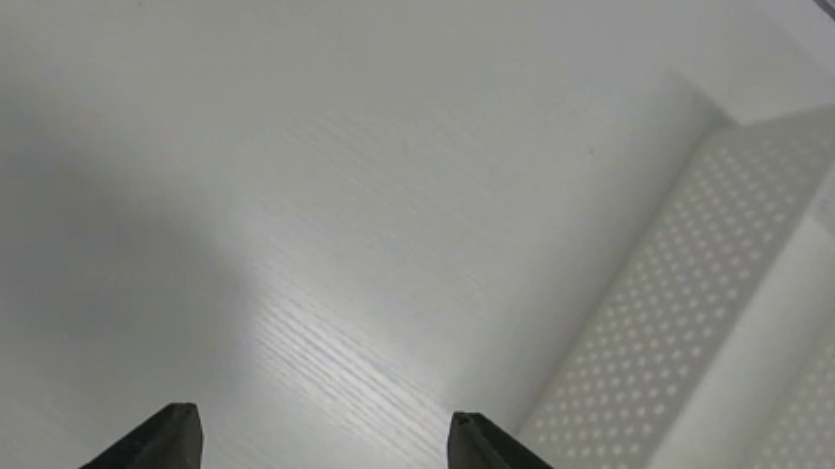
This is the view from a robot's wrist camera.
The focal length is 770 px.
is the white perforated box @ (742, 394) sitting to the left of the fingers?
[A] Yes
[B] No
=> [B]
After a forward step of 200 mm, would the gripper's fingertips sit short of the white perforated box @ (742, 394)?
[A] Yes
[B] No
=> [B]
